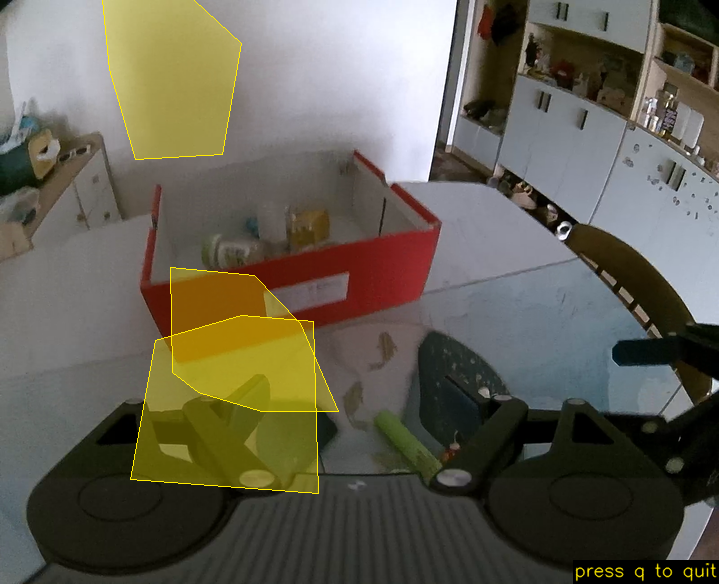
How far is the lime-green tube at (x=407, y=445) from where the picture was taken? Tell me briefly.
Looks like 24.6 cm.
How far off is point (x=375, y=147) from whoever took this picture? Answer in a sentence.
That's 120.5 cm.
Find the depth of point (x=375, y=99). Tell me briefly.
About 106.3 cm.
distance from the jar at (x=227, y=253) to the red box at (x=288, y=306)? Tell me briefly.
Close to 11.9 cm.
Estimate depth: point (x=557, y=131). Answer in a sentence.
I'd say 170.7 cm.
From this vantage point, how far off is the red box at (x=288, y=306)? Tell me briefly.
29.6 cm from the camera.
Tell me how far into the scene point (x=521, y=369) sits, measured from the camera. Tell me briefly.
Maybe 31.8 cm.
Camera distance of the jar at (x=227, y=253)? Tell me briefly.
Somewhere near 35.8 cm.
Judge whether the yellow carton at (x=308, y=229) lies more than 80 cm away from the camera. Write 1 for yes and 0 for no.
0
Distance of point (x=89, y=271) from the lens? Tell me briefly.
Estimated at 37.6 cm.
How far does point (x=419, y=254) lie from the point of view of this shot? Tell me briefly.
Around 31.9 cm.
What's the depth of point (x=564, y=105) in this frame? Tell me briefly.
Depth: 157.1 cm.
